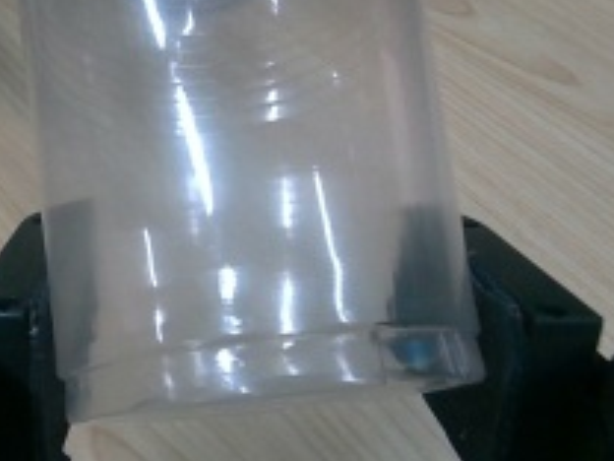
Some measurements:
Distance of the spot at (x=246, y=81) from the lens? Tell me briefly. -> Looking through the camera, the spot at (x=246, y=81) is about 7.2 cm away.
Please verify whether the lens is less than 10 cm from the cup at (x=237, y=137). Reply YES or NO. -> YES
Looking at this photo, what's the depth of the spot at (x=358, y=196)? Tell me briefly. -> In camera coordinates, the spot at (x=358, y=196) has a depth of 7.5 cm.
